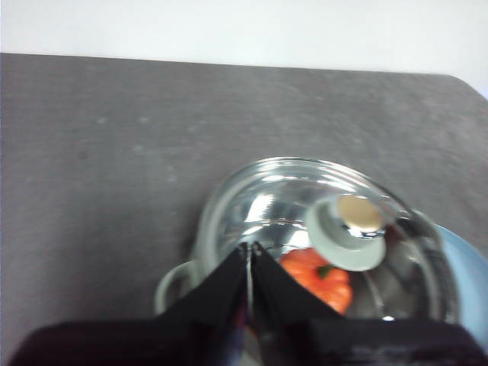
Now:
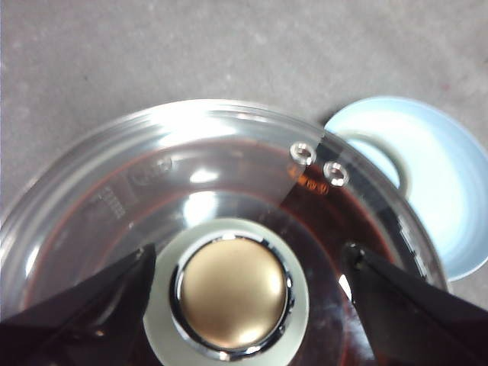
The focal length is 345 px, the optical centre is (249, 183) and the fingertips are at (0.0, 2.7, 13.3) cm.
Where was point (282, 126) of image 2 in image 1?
[376, 186]
